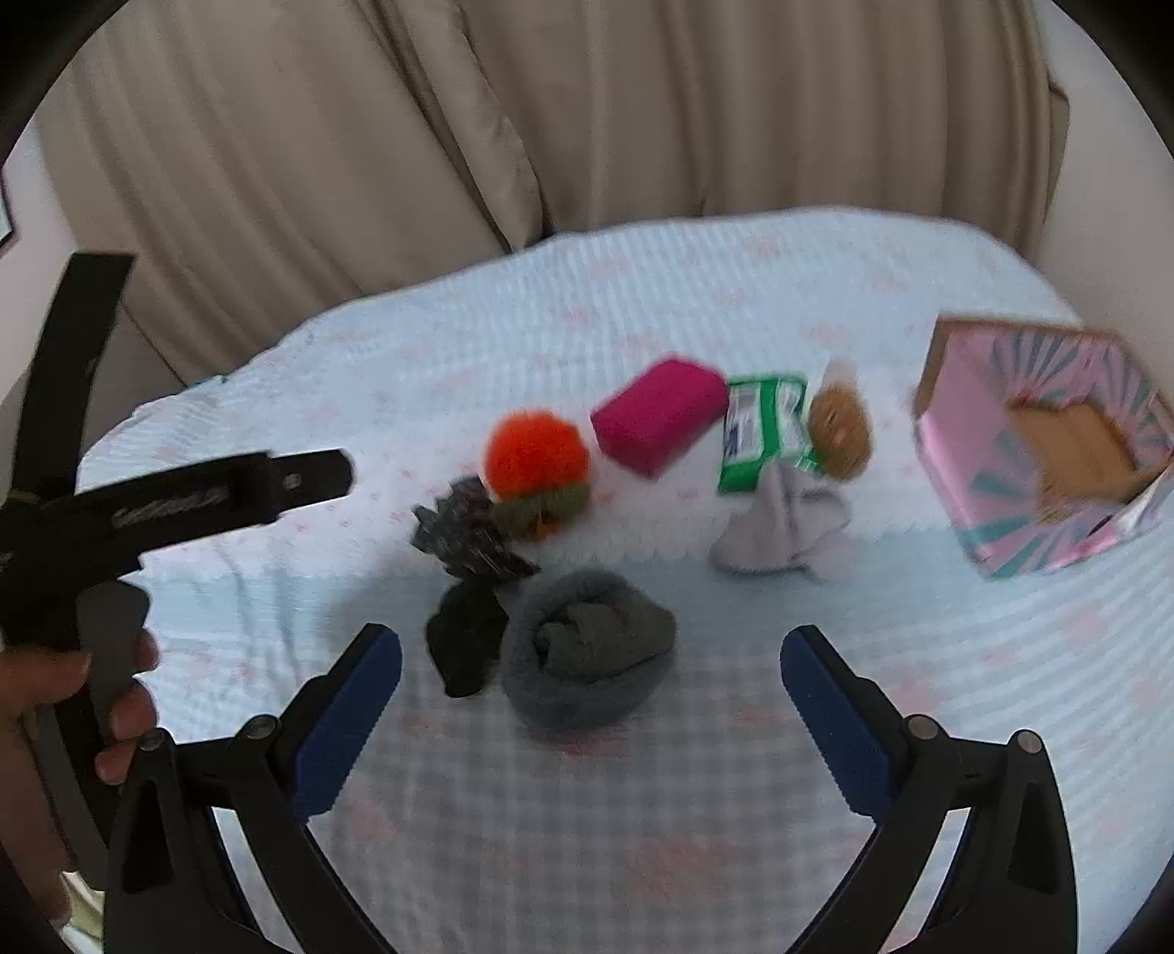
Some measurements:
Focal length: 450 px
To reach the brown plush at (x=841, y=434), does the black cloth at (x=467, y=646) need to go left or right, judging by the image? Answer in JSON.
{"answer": "right"}
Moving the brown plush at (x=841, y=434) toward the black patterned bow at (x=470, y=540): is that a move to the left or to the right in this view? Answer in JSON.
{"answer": "left"}
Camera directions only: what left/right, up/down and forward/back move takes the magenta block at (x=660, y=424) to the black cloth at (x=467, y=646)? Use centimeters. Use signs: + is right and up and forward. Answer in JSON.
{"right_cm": -12, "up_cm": -14, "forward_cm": -4}
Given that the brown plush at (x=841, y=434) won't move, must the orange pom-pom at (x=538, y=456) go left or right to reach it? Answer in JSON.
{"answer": "right"}
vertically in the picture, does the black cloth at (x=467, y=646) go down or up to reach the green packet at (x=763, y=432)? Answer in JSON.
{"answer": "up"}
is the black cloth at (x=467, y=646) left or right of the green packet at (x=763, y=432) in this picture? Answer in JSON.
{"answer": "left"}
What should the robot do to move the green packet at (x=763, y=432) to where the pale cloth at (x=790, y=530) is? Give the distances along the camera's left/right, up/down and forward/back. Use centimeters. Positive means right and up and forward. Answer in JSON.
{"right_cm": 1, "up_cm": -7, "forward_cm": -3}
